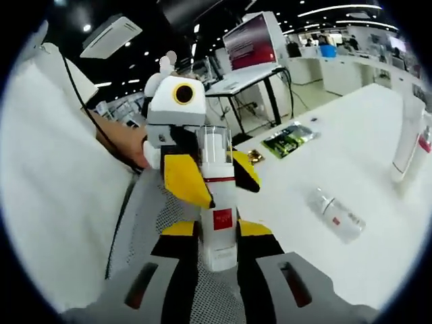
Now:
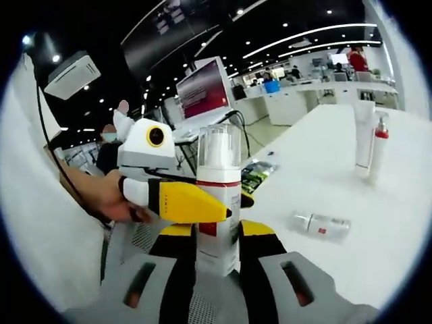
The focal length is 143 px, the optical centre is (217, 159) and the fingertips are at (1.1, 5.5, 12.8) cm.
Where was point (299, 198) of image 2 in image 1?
[327, 176]
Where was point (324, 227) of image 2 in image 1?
[339, 219]
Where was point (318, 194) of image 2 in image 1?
[347, 179]
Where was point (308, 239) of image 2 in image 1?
[321, 224]
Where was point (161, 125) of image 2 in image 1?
[191, 82]
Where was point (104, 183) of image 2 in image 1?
[134, 137]
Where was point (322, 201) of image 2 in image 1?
[347, 189]
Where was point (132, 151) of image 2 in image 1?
[157, 110]
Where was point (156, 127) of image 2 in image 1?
[185, 84]
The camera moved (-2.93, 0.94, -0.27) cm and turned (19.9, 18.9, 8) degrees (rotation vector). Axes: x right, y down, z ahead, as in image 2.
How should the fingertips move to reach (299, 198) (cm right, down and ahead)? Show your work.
In image 1: (327, 176)
Lens distortion: too large to triangulate
Depth by eye ≈ 27.8 cm
Right of the camera ≈ 18.7 cm
Down from the camera ≈ 9.0 cm
From the fingertips = (right, down, depth) - fingertips = (18.7, 9.0, 27.8) - (1.1, 5.5, 12.8) = (17.6, 3.5, 15.0) cm
Would the fingertips close on that exact spot? no
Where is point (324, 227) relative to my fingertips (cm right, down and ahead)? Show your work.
In image 1: (339, 219)
Lens distortion: too large to triangulate
Depth by eye ≈ 16.8 cm
Right of the camera ≈ 17.9 cm
Down from the camera ≈ 11.4 cm
From the fingertips = (right, down, depth) - fingertips = (17.9, 11.4, 16.8) - (1.1, 5.5, 12.8) = (16.8, 5.9, 4.0) cm
Would the fingertips close on that exact spot? no
